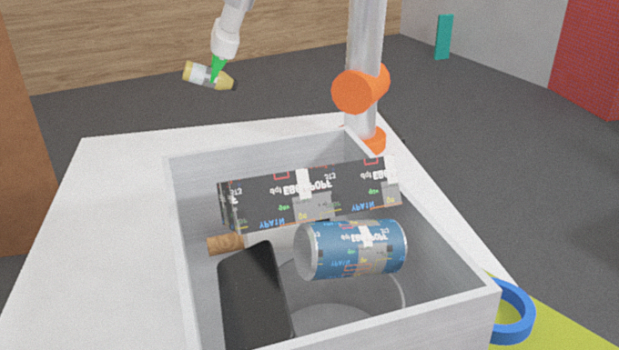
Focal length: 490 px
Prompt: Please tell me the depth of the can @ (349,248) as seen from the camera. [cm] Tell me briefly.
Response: Close to 54.0 cm.

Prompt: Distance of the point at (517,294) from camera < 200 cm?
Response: Yes.

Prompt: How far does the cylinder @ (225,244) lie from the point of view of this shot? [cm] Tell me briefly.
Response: About 77.0 cm from the camera.

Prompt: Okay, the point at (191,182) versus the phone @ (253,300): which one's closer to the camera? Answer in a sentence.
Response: The phone @ (253,300) is the nearer one.

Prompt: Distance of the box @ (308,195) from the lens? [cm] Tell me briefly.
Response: Around 56.6 cm.

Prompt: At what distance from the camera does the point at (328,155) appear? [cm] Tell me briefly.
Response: Looks like 80.7 cm.

